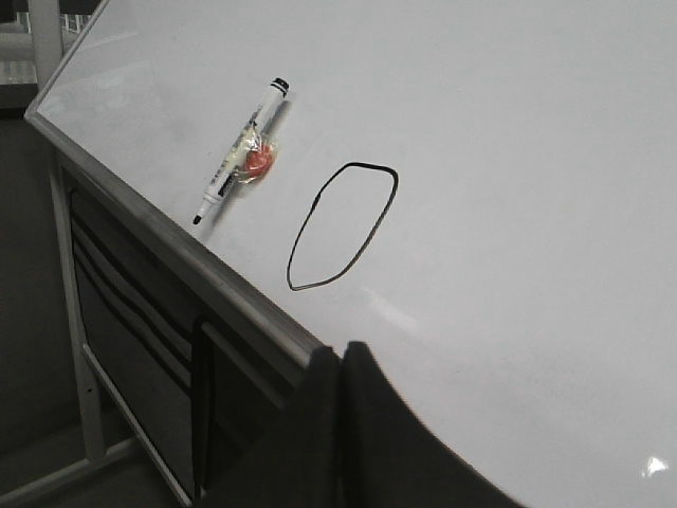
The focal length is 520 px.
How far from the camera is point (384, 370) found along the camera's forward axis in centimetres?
30.4

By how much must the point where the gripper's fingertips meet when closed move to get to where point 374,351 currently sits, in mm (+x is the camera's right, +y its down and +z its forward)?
(19, 34, 195)

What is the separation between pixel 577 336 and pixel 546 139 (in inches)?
4.58

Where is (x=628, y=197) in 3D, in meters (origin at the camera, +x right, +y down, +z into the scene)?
(0.146, -0.023, 0.267)

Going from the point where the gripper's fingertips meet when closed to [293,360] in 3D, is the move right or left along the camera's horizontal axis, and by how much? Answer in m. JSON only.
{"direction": "left", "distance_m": 0.033}

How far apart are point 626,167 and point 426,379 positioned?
0.154 meters

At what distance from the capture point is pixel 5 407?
1.137 metres

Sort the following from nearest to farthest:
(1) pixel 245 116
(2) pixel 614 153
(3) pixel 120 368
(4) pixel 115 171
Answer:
(2) pixel 614 153 < (1) pixel 245 116 < (4) pixel 115 171 < (3) pixel 120 368

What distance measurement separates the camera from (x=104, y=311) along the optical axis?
796mm

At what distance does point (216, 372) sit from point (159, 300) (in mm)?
113

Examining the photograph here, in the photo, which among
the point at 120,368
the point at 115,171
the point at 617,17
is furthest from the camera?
the point at 120,368

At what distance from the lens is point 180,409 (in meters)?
0.629

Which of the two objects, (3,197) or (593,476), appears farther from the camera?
(3,197)

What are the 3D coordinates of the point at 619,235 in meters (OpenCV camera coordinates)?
(0.139, -0.004, 0.262)

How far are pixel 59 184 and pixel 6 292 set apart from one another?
1.212 ft

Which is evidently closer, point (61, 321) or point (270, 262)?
point (270, 262)

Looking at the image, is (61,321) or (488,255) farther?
(61,321)

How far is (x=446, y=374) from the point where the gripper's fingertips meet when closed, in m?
0.180

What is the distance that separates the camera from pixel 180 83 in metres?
0.548

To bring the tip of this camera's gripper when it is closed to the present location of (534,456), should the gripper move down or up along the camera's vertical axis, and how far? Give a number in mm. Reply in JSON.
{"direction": "down", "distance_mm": 69}

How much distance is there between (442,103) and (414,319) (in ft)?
0.492

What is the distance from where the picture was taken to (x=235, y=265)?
40.2cm

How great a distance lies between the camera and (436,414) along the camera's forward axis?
279mm

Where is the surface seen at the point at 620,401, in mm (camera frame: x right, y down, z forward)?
(125, 72, 236)

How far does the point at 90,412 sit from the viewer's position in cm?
106.9

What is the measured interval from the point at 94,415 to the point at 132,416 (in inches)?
13.40

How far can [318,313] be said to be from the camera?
344 mm
